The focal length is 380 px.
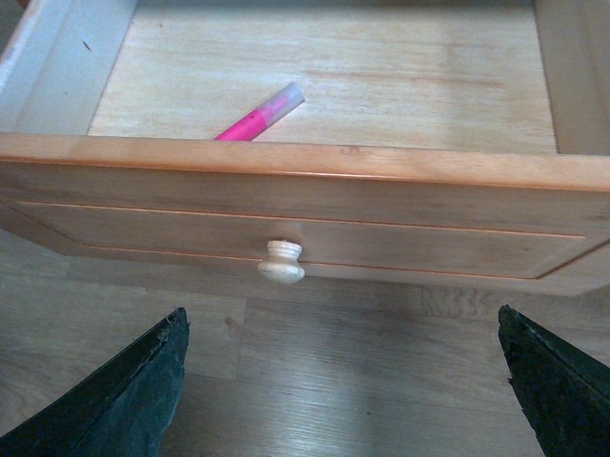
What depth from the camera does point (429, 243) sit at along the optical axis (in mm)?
182

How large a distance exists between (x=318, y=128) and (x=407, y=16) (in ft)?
0.418

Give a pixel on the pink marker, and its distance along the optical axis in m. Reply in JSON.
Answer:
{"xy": [255, 118], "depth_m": 0.264}

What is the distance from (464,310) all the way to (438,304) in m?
0.034

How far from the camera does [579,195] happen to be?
0.419 ft

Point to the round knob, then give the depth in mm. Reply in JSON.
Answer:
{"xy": [282, 263], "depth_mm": 192}

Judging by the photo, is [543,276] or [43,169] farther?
[543,276]

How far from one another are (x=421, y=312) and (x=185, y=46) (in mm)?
416

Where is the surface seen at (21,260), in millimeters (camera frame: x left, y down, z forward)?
(452, 43, 596)

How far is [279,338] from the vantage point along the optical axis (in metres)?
0.515

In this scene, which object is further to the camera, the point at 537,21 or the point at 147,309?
the point at 147,309

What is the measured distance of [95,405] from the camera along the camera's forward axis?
0.066 meters

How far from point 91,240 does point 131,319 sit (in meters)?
0.347

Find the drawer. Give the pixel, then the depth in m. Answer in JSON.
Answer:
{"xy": [429, 168], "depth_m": 0.130}

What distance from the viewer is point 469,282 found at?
235mm

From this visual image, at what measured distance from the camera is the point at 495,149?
0.250 m

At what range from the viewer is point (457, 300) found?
51.0cm

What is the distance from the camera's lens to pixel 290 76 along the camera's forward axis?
0.961ft

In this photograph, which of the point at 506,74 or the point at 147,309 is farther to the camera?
the point at 147,309

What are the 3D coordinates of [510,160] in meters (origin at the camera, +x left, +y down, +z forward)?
(-0.070, -0.025, 0.129)
